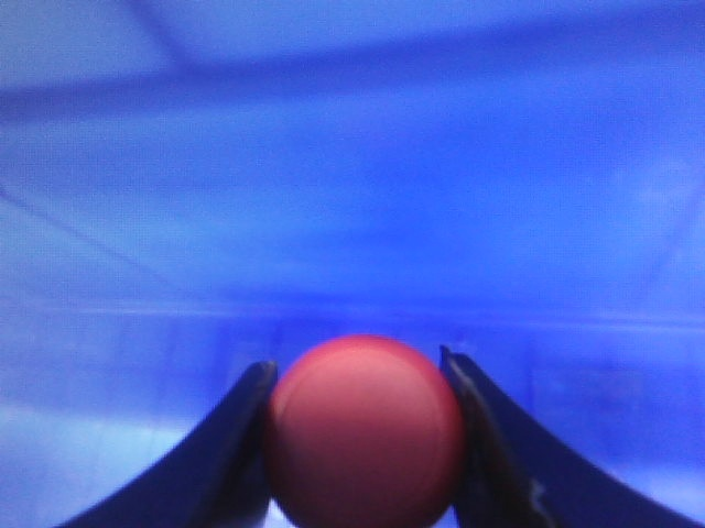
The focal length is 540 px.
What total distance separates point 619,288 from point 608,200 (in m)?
0.050

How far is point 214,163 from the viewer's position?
102mm

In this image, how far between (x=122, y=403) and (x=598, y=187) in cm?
18.1

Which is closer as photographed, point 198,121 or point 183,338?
point 198,121

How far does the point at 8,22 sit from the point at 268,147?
1.59 inches

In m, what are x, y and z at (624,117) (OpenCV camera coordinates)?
(0.038, -0.020, 0.078)

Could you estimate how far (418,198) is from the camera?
107mm

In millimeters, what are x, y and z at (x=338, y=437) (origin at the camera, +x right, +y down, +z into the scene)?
(-3, 29, 85)

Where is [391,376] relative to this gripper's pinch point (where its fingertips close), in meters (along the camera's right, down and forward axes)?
(0.005, -0.011, -0.029)

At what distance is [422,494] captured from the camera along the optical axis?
0.268ft

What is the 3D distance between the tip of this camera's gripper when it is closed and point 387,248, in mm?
36

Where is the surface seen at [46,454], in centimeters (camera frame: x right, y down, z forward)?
(-11.3, 7.4, 19.9)

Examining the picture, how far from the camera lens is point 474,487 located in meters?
0.092

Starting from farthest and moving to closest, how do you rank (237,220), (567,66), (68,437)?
(68,437) > (237,220) > (567,66)

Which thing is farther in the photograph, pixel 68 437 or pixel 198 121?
pixel 68 437

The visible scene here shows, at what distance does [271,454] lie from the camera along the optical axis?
0.088 metres

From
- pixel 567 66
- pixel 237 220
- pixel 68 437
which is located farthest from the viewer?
pixel 68 437

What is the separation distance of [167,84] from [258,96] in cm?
1.4

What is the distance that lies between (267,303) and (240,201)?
80 mm

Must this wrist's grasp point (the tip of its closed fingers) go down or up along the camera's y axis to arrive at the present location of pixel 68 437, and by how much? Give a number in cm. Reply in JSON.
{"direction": "down", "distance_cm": 3.6}

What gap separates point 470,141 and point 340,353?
0.135 ft

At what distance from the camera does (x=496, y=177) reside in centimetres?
9.6

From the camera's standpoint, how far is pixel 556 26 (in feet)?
0.211

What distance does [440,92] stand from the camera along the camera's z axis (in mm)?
77

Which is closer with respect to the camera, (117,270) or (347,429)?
(347,429)

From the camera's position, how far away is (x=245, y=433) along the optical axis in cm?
8.5

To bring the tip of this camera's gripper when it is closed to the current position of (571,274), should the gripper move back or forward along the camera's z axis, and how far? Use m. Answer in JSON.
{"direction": "forward", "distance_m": 0.019}
